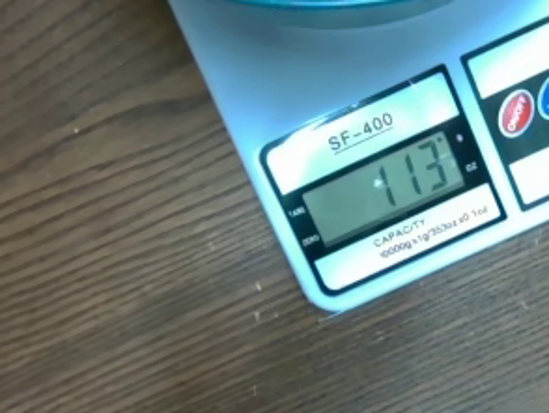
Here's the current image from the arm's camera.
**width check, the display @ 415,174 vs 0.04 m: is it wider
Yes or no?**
No

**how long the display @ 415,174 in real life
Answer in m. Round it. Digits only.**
0.05

